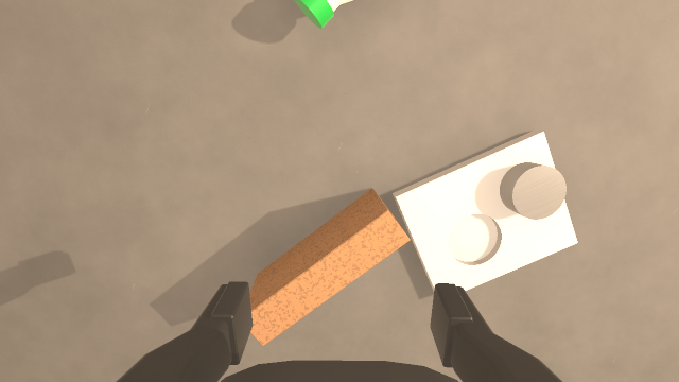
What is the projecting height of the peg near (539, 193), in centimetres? 2cm
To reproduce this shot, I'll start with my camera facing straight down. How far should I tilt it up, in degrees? 13 degrees
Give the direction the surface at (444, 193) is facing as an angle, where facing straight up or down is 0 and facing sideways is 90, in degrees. 0 degrees
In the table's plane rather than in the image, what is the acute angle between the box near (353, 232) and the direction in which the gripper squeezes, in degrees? 38 degrees
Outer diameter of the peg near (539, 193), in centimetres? 5cm
